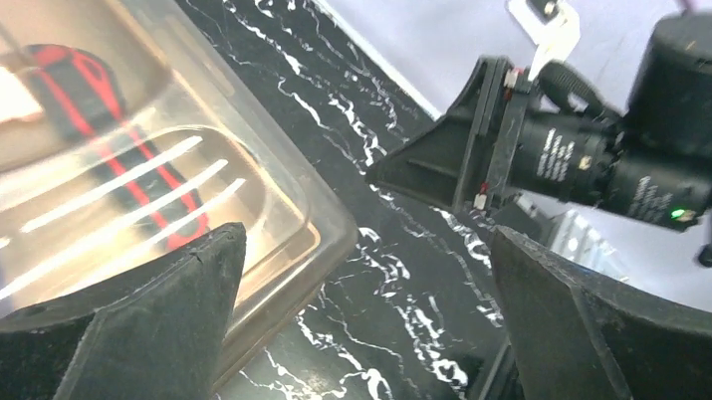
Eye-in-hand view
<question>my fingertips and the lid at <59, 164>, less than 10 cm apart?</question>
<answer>no</answer>
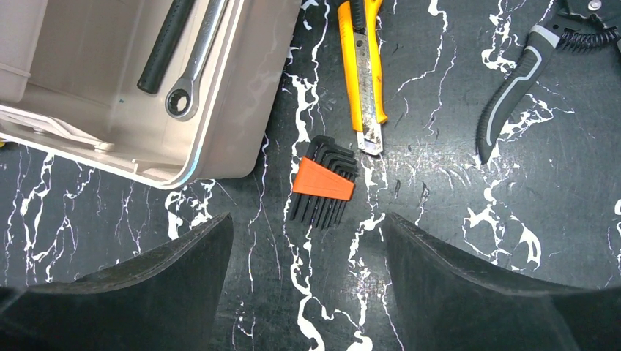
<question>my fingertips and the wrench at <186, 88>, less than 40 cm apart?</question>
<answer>yes</answer>
